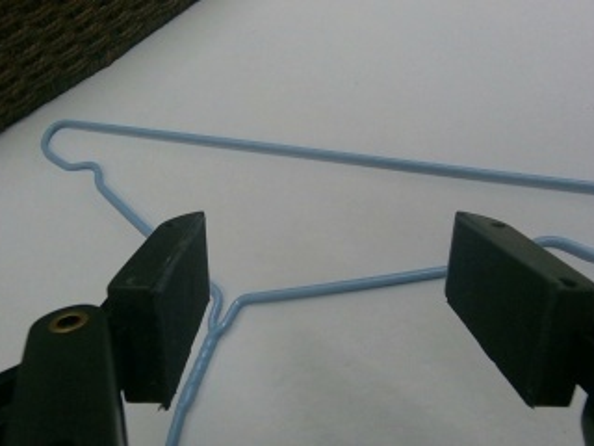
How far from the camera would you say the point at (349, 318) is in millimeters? Relative to the camera, the point at (349, 318) sits at a depth of 185 mm.
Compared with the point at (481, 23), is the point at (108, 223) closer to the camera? Yes.
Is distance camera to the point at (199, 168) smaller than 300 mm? Yes.
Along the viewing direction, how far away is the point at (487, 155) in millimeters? The point at (487, 155) appears at a camera distance of 224 mm.
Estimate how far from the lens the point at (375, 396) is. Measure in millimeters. The point at (375, 396) sits 165 mm from the camera.
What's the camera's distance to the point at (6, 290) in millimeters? The point at (6, 290) appears at a camera distance of 228 mm.
